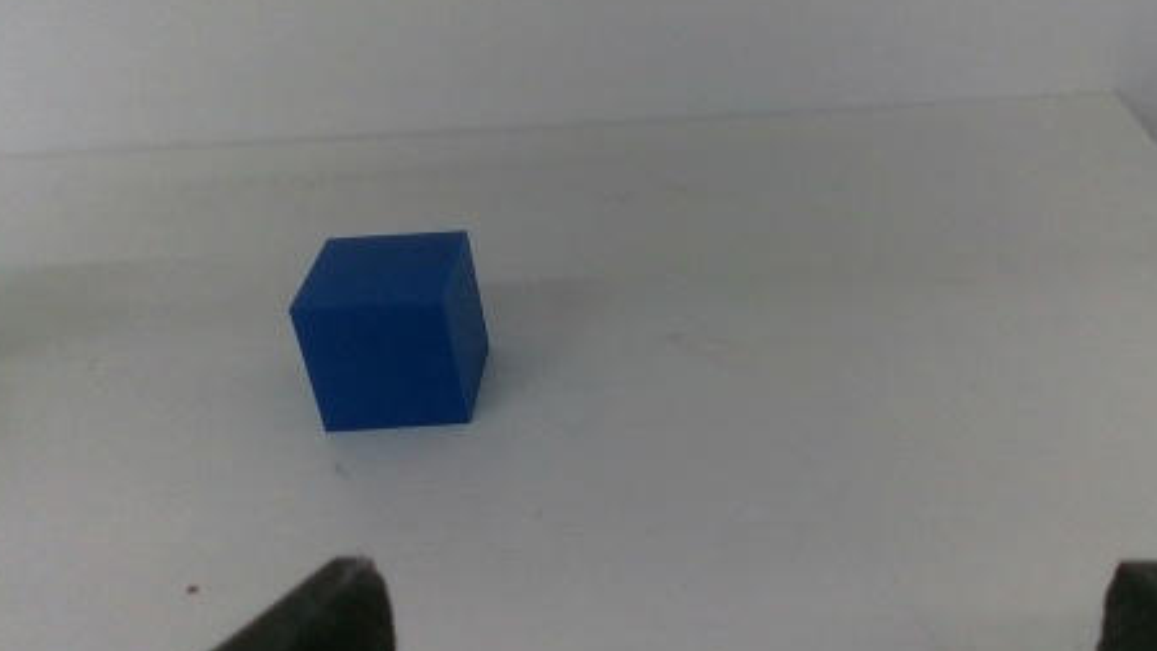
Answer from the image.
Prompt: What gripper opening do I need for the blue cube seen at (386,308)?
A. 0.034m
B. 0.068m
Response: B.

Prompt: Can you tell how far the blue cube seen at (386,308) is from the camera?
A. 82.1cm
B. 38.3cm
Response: B.

